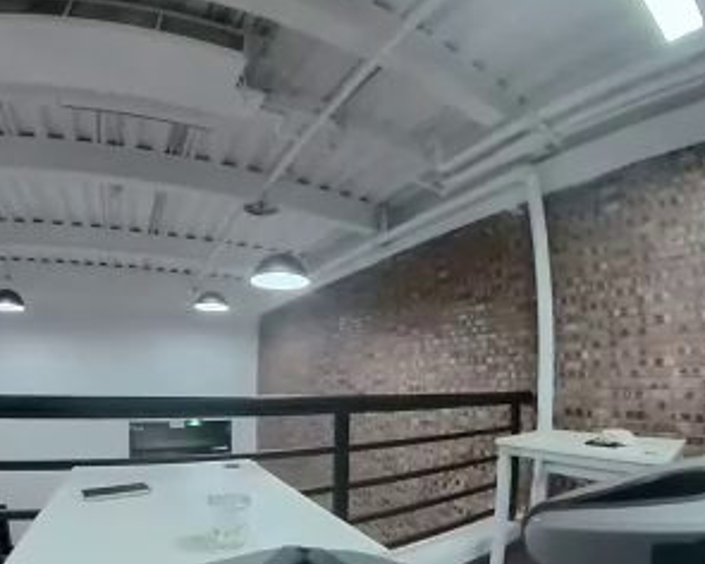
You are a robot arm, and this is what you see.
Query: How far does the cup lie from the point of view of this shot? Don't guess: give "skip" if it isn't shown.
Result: 44 cm
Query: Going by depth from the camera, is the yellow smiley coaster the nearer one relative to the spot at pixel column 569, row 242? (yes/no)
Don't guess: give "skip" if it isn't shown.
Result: skip
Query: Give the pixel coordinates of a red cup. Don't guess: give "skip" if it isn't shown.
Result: skip
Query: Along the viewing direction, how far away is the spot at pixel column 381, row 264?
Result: 404 cm
